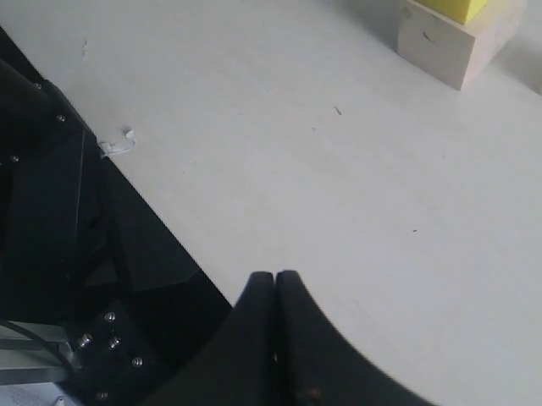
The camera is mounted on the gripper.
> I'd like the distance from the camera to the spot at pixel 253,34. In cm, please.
~52.5 cm
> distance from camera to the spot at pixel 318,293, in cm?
~38.2 cm
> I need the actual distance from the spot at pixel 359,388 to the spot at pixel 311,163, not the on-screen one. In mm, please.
~377 mm
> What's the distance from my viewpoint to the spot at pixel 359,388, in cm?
~6.4 cm
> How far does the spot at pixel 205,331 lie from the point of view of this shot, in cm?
~41.7 cm
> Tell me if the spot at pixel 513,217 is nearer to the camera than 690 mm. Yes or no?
Yes
